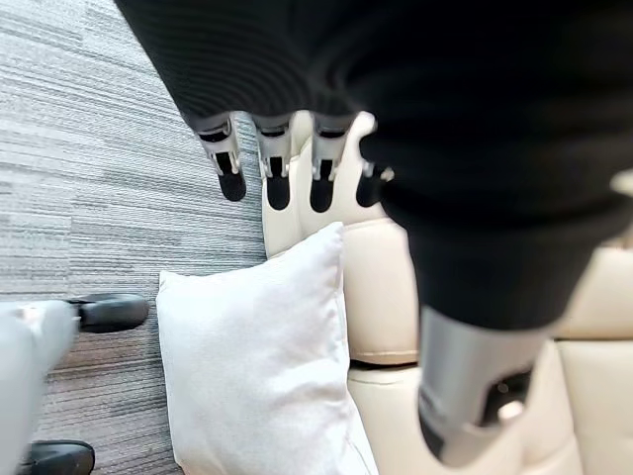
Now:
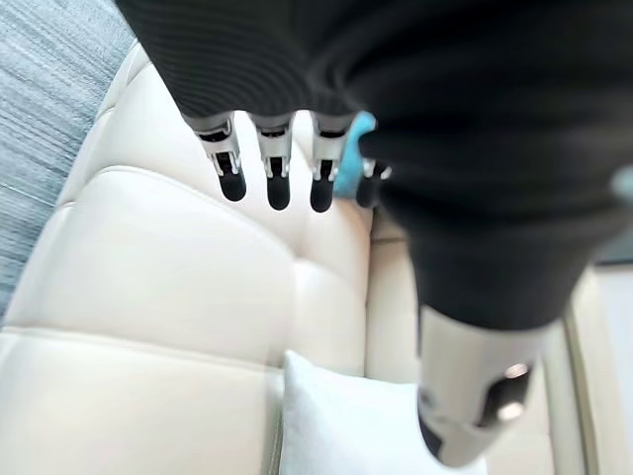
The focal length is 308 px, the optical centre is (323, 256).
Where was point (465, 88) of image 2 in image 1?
on the gripper
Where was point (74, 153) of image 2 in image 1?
hidden
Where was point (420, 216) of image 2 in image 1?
on the gripper
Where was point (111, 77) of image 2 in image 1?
hidden
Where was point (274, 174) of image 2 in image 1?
on the gripper
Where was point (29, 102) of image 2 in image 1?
hidden
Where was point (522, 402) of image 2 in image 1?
on the gripper
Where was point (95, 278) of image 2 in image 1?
hidden
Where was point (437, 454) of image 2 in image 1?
on the gripper
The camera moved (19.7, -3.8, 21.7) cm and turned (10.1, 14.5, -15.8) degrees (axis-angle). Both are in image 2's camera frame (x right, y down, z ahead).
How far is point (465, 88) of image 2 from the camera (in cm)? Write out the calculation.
Match in image 1: it moves with the camera, so can't triangulate
Depth by eye ≈ 4.6 cm
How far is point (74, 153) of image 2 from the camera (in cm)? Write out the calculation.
Match in image 1: hidden, so can't triangulate
Depth by eye ≈ 57.6 cm
